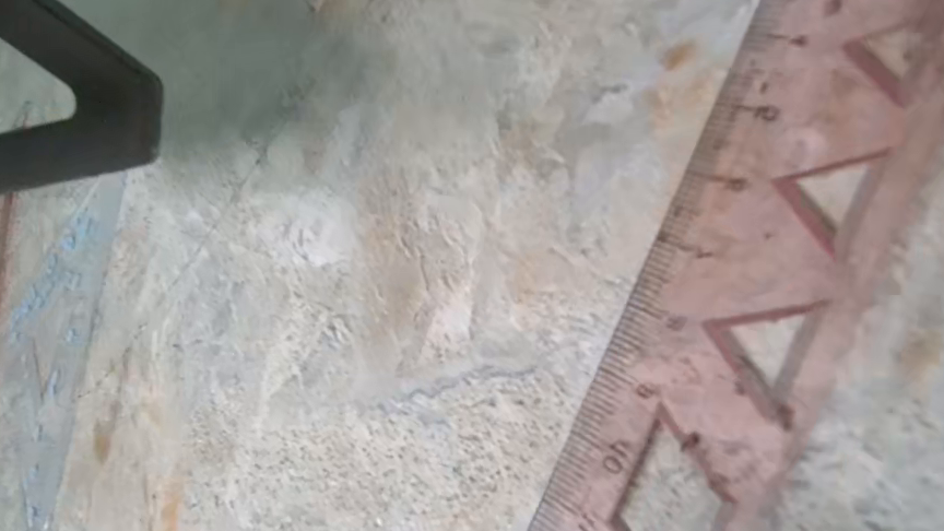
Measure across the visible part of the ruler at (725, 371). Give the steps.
Actual size ≈ 2.9 cm
Endpoints: (620, 325), (818, 412)
Size in the image = sqrt((818 - 620)^2 + (412 - 325)^2) = 216 px
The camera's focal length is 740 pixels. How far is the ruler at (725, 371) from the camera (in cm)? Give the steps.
Depth = focal length * actual size / size in the image = 740 * 2.9 / 216 = 9.9 cm
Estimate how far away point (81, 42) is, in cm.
13.4
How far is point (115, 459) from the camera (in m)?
0.191
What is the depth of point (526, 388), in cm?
11.8
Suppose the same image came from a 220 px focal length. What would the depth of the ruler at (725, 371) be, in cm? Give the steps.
Depth = focal length * actual size / size in the image = 220 * 2.9 / 216 = 3.0 cm
